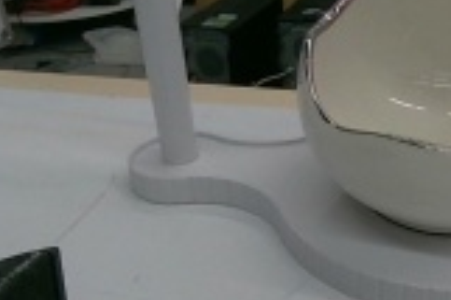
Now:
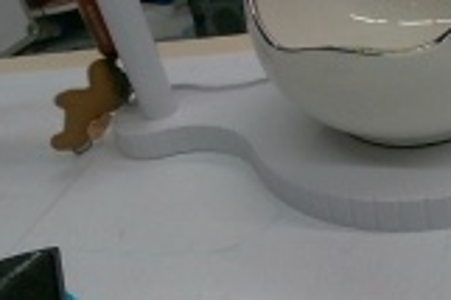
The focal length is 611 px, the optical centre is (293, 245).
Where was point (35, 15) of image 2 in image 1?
[11, 21]
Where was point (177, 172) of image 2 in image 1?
[195, 222]
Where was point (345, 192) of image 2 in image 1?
[375, 271]
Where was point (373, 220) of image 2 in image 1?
out of view
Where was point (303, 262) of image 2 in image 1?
out of view
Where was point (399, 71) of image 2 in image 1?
out of view
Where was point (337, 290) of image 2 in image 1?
out of view
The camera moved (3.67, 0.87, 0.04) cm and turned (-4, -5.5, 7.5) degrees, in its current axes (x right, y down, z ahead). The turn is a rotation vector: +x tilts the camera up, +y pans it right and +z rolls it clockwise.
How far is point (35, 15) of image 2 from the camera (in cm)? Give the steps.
In image 1: (11, 21)
Lens distortion: small
Without the rotation = (11, 21) rotated by (4, 5.5, -7.5) degrees = (44, 17)
Parallax in x = 44 - 35 = 9 px, too small to triangulate
Estimated depth ≈ 235.4 cm
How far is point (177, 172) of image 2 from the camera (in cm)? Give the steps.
In image 1: (195, 222)
Lens distortion: small
Without the rotation = (195, 222) rotated by (4, 5.5, -7.5) degrees = (249, 189)
Parallax in x = 249 - 177 = 72 px
Pixels from centre = 249 - 293 = -44 px
Depth = (focal length * move right - pixels from centre * move ahead) / parallax = (611 * 3.67 - (-44) * 0.04) / 72 = (2242.37 - (-1.76)) / 72 = 2244.13 / 72 = 31.2 cm
